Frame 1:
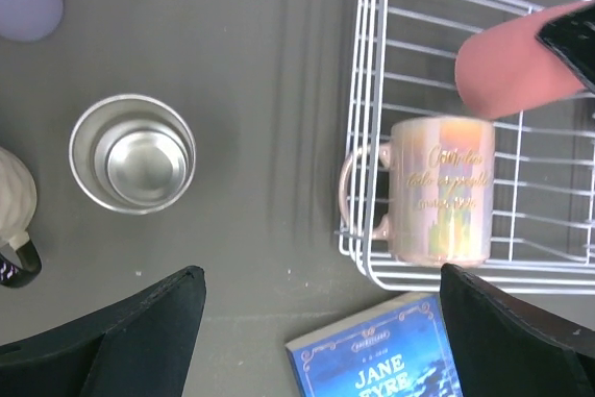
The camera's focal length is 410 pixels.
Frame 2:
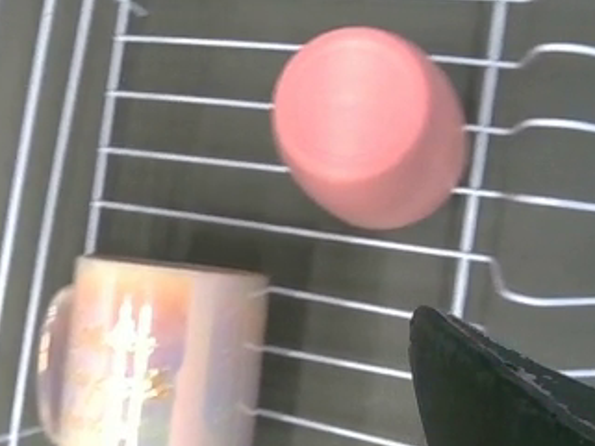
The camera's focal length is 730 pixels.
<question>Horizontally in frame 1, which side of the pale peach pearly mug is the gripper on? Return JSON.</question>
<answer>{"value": "left"}</answer>
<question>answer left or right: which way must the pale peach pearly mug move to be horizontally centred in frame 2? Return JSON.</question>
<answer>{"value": "right"}</answer>
